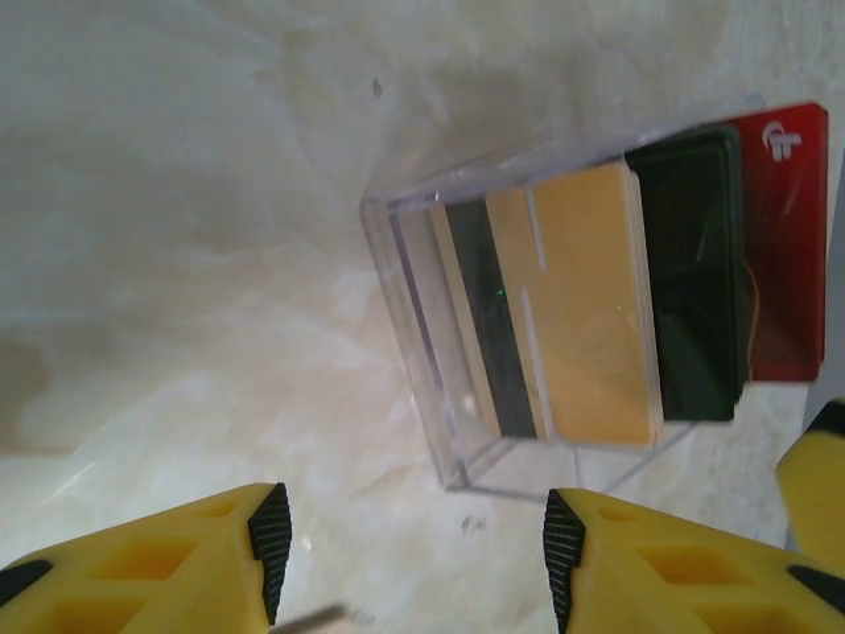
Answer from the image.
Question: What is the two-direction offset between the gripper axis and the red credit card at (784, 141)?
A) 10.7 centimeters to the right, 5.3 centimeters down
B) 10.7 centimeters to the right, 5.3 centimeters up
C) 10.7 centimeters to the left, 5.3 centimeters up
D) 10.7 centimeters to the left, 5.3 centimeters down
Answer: B)

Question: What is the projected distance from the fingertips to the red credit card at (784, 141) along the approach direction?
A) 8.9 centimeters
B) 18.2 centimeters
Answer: A)

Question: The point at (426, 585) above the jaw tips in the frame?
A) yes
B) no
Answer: B)

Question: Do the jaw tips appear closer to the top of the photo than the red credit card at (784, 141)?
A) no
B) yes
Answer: A)

